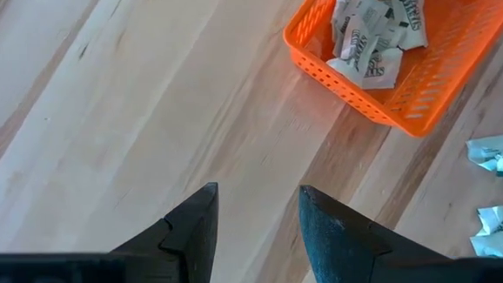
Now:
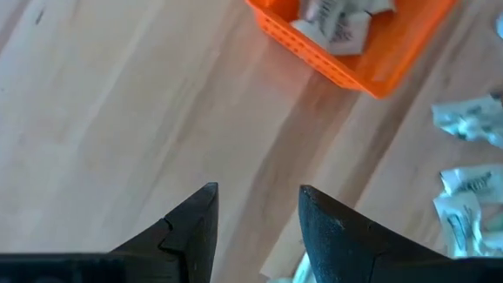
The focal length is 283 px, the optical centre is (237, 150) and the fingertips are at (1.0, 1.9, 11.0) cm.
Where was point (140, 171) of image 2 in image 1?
[172, 200]
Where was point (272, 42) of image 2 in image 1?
[306, 77]
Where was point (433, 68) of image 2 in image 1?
[466, 104]
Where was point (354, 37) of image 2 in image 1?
[386, 72]
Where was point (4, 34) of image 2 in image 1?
[50, 68]
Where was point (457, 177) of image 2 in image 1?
[496, 215]
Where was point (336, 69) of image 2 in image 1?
[367, 103]
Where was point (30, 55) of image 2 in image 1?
[72, 87]
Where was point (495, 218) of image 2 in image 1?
out of view
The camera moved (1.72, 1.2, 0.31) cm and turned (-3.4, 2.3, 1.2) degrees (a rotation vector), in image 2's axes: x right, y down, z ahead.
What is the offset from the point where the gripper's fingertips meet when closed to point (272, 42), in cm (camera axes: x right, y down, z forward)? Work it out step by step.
Same point in image 1: (306, 77)
Lens distortion: small
Corrected for the turn = (306, 77) rotated by (3.4, -2.3, -1.2) degrees = (293, 58)
Disparity in x = 293 - 272 = 21 px
Pixels from centre = 293 - 237 = 56 px
Depth = (focal length × move right - pixels from centre × move ahead) / disparity = (283 × 1.72 - 56 × 0.31) / 21 = (486.76 - 17.36) / 21 = 469.4 / 21 = 22.4 cm
Right of the camera ≈ 2.8 cm
Down from the camera ≈ -8.7 cm
Offset = (right, down, depth) - fingertips = (2.8, -8.7, 22.4) - (1.0, 1.9, 11.0) = (1.8, -10.6, 11.4) cm
Between the fingers? no
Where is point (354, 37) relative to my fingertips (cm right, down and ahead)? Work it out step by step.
Same point in image 1: (386, 72)
Lens distortion: small
Corrected for the turn = (386, 72) rotated by (3.4, -2.3, -1.2) degrees = (373, 52)
Disparity in x = 373 - 354 = 19 px
Pixels from centre = 373 - 237 = 136 px
Depth = (focal length × move right - pixels from centre × move ahead) / disparity = (283 × 1.72 - 136 × 0.31) / 19 = (486.76 - 42.16) / 19 = 444.6 / 19 = 23.4 cm
Right of the camera ≈ 9.8 cm
Down from the camera ≈ -9.5 cm
Offset = (right, down, depth) - fingertips = (9.8, -9.5, 23.4) - (1.0, 1.9, 11.0) = (8.8, -11.4, 12.4) cm
Between the fingers? no
